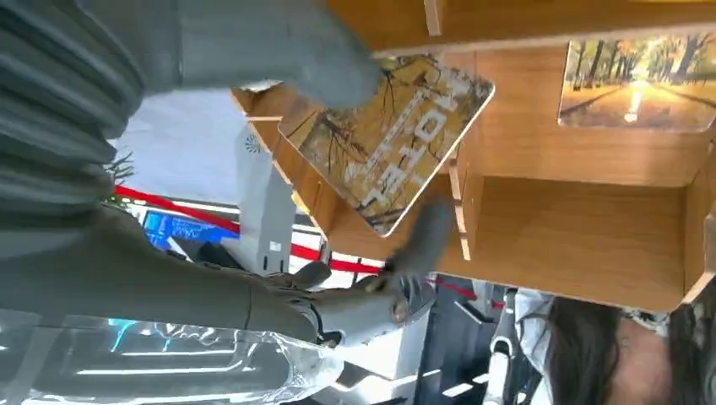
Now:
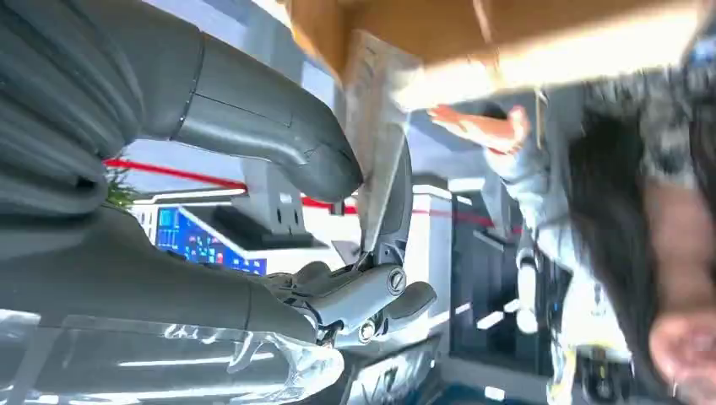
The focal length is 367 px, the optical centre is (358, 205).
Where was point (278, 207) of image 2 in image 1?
[266, 254]
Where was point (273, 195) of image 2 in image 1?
[263, 242]
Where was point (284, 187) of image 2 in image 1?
[275, 235]
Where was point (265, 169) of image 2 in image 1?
[261, 214]
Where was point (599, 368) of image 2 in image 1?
out of view
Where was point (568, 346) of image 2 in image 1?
out of view
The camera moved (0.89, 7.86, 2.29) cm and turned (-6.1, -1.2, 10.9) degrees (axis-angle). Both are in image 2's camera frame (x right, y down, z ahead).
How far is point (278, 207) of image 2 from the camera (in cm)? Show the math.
Same point in image 1: (266, 254)
Lens distortion: small
Without the rotation = (266, 254) rotated by (6.1, 1.2, -10.9) degrees = (282, 230)
Parallax in y = 230 - 207 = 23 px
Pixels from centre = 230 - 205 = 25 px
Depth = (focal length * move down - pixels from centre * move ahead) / parallax = (367 * 7.86 - 25 * 2.29) / 23 = (2884.62 - 57.25) / 23 = 2827.37 / 23 = 122.9 cm
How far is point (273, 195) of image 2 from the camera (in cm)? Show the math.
Same point in image 1: (263, 242)
Lens distortion: small
Without the rotation = (263, 242) rotated by (6.1, 1.2, -10.9) degrees = (277, 219)
Parallax in y = 219 - 195 = 24 px
Pixels from centre = 219 - 205 = 14 px
Depth = (focal length * move down - pixels from centre * move ahead) / parallax = (367 * 7.86 - 14 * 2.29) / 24 = (2884.62 - 32.06) / 24 = 2852.56 / 24 = 118.9 cm
